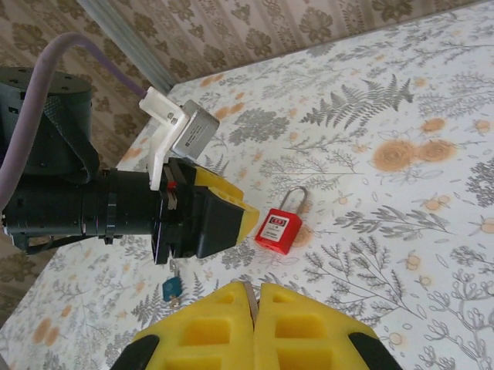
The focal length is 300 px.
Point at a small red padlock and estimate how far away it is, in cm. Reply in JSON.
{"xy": [280, 227], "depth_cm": 34.3}
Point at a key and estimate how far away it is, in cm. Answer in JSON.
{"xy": [172, 287], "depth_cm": 39.1}
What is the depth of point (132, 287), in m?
0.444
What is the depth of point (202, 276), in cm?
38.8
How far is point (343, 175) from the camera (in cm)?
36.5
